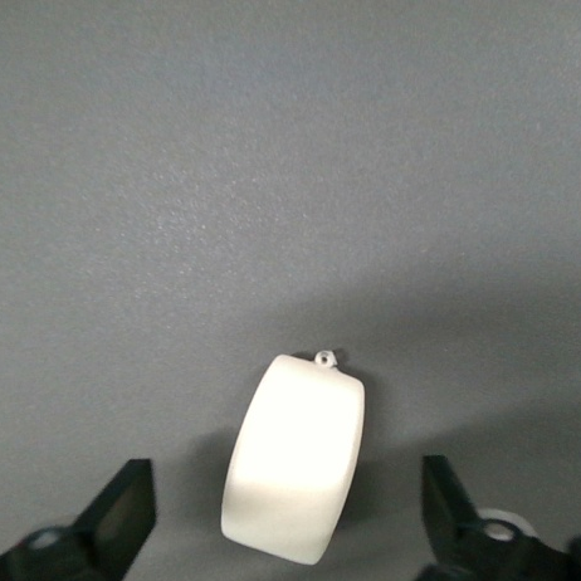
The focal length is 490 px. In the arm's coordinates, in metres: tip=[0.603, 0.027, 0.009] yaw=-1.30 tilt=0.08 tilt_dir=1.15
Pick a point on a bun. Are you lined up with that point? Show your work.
Bun: at (296, 457)
Going straight down, the gripper lands at: (290, 491)
Error right in the image ≈ 0.005 m
Error up in the image ≈ 0.017 m
Image right, in the arm's axes = (cos(yaw), sin(yaw)) = (cos(-1.30), sin(-1.30)) = (0.267, -0.964)
Image up, in the arm's axes = (-sin(yaw), cos(yaw)) = (0.964, 0.267)
Move = error right · image right + error up · image up = 0.005 · (0.267, -0.964) + 0.017 · (0.964, 0.267) = (0.018, 0.000) m
Target = tip + move = (0.603, 0.027) + (0.018, 0.000) = (0.621, 0.027) m
Length of the move = √(0.018² + 0.000²) = 0.018 m
Lined up (within 0.02 m)? 0.018 < 0.02, so yes
